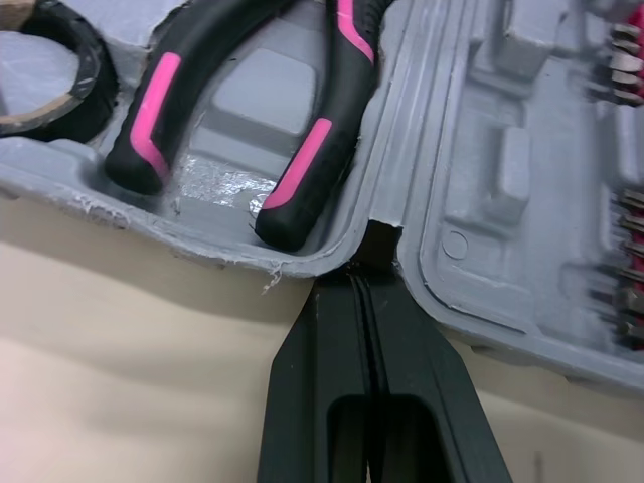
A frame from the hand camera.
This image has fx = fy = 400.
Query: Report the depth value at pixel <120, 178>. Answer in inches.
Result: 3.5 in.
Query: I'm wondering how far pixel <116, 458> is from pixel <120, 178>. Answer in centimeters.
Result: 6.2 cm.
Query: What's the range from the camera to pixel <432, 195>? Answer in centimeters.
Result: 9.3 cm.
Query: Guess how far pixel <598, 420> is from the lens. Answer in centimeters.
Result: 10.0 cm.
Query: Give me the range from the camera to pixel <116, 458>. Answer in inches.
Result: 3.5 in.
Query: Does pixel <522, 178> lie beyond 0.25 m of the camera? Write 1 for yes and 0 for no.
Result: 0
